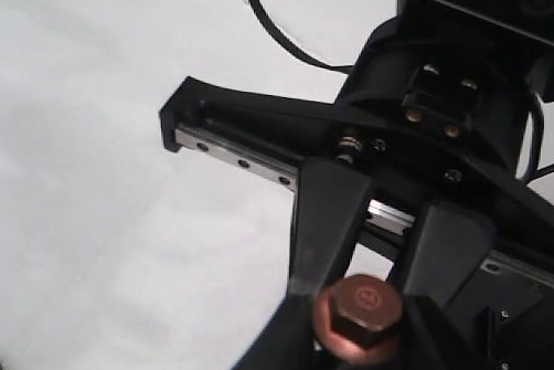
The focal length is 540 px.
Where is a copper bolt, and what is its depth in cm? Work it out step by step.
Pixel: (358, 310)
Edges: (358, 275), (358, 365)
Apparent size = 365 - 275 = 90 px
Real size ≈ 1.7 cm
Depth = focal length · real size / apparent size = 540 · 1.7 / 90 = 10.2 cm
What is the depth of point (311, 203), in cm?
15.6
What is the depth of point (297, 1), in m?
0.73
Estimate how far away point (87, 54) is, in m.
0.53
